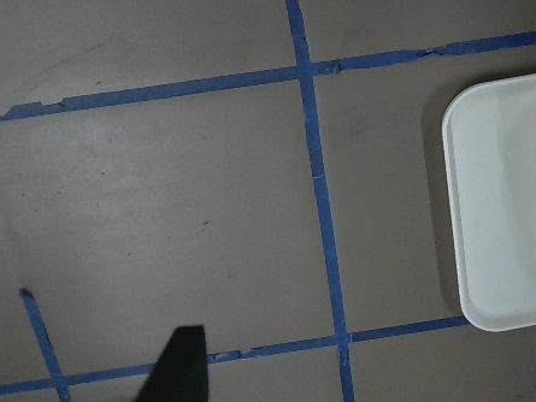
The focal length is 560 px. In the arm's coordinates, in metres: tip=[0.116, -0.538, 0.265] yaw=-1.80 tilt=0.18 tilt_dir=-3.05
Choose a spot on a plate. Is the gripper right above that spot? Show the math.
Plate: pixel (517, 277)
Spot straight below the gripper: (327, 117)
Error right in the picture ≈ 0.160 m
Error up in the picture ≈ -0.148 m
Picture right, in the arm's axes = (cos(yaw), sin(yaw)) = (cos(-1.80), sin(-1.80)) = (-0.227, -0.974)
Picture up, in the arm's axes = (-sin(yaw), cos(yaw)) = (0.974, -0.227)
Move = error right × picture right + error up × picture up = 0.160 × (-0.227, -0.974) + (-0.148) × (0.974, -0.227) = (-0.180, -0.122) m
Goal = tip + move = (0.116, -0.538) + (-0.180, -0.122) = (-0.064, -0.660) m
Distance to move = √((-0.180)² + (-0.122)²) = 0.217 m
Lined up (within 0.02 m)? 0.217 ≥ 0.02, so no
